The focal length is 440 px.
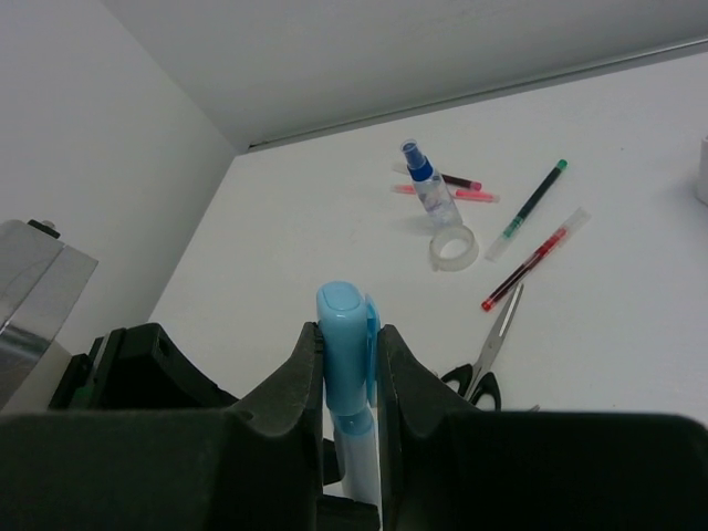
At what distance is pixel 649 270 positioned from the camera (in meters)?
0.37

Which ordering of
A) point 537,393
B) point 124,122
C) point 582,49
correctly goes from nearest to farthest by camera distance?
1. point 537,393
2. point 582,49
3. point 124,122

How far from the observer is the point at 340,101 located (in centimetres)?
76.3

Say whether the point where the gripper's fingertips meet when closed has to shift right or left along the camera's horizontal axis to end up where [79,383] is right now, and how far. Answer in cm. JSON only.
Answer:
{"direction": "left", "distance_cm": 9.1}

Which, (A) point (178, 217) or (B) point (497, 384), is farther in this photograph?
(A) point (178, 217)

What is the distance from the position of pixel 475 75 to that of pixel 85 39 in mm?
632

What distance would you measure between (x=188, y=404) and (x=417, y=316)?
32.1 cm

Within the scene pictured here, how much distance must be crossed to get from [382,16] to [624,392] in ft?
1.84

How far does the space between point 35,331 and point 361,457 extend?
0.400ft

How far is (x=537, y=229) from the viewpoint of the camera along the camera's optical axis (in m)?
0.45

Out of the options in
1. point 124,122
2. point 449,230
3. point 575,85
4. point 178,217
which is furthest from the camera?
point 178,217

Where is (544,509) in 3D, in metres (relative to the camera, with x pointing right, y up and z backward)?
(0.013, -0.016, -0.029)

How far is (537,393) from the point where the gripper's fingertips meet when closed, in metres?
0.28

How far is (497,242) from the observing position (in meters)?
0.46

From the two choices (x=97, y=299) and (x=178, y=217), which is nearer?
(x=97, y=299)

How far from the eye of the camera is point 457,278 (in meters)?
0.46

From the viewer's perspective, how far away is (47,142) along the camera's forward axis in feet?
2.17

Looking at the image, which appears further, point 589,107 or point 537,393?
point 589,107

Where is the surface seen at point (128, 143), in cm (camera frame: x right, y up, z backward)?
(-41.0, 22.3, -76.7)

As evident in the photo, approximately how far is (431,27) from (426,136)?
0.15 m

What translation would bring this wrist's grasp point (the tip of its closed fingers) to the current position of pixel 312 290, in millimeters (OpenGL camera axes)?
(-58, -4, -407)

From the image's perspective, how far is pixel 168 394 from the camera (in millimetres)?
160

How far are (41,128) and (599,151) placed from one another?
0.77 meters

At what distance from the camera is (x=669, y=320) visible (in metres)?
0.35

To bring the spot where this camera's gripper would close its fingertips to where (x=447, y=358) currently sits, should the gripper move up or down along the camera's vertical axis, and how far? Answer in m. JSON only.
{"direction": "down", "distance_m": 0.064}

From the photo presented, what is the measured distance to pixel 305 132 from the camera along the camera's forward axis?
0.85 m

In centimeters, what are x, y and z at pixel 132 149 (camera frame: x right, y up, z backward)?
(-40.7, 21.3, -77.3)
